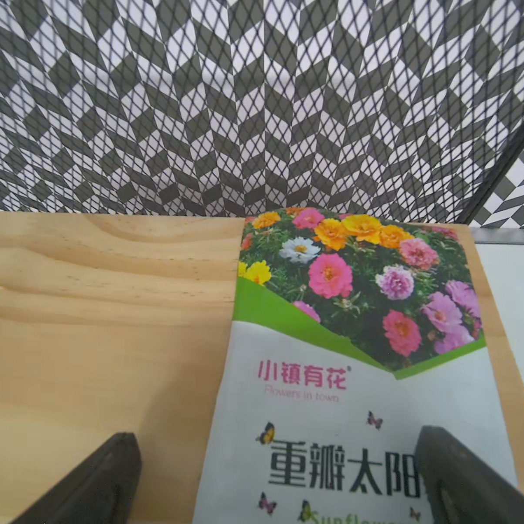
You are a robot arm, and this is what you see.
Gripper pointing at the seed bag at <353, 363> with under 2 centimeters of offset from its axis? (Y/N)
N

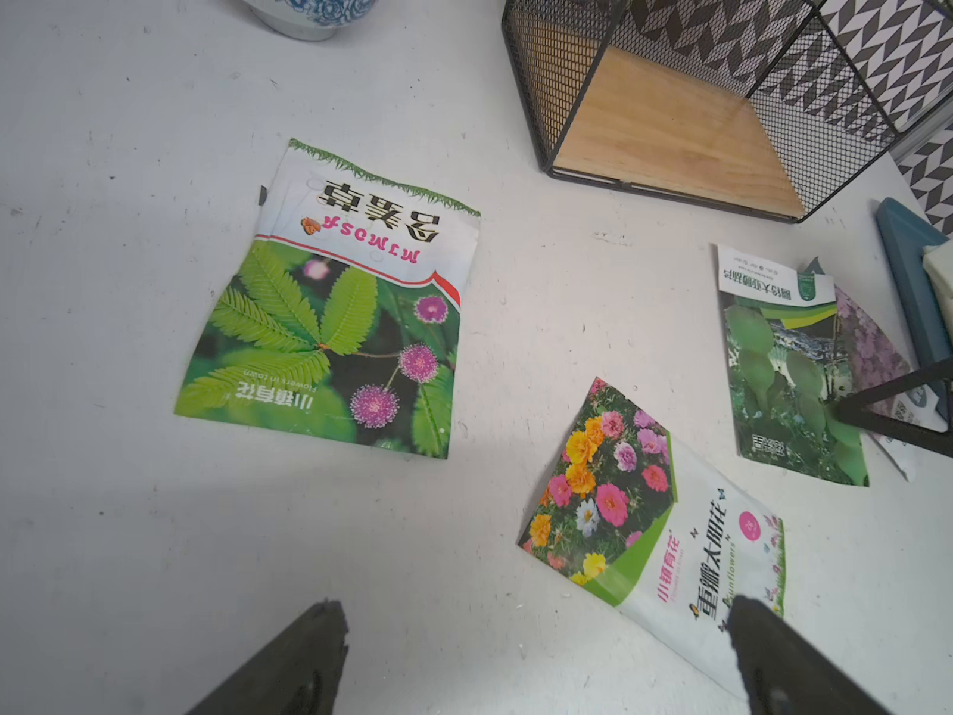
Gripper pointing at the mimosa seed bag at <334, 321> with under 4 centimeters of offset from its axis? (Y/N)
N

